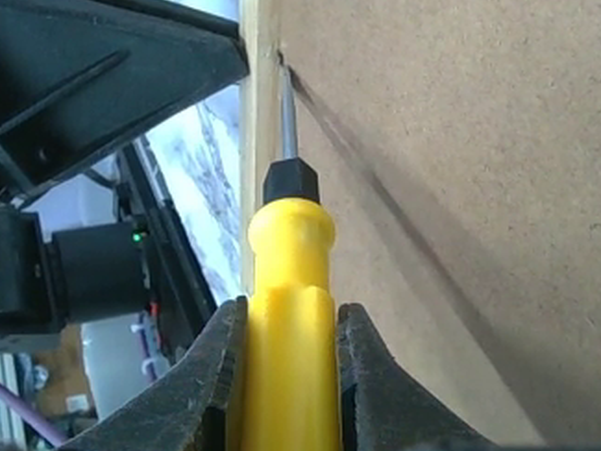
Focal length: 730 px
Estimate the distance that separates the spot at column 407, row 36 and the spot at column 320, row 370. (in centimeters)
7.1
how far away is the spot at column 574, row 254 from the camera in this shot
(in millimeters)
114
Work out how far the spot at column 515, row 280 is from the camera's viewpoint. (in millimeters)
130
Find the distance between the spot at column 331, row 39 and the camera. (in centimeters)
18.1
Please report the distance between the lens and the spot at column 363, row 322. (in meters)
0.127
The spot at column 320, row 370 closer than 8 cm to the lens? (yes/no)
No
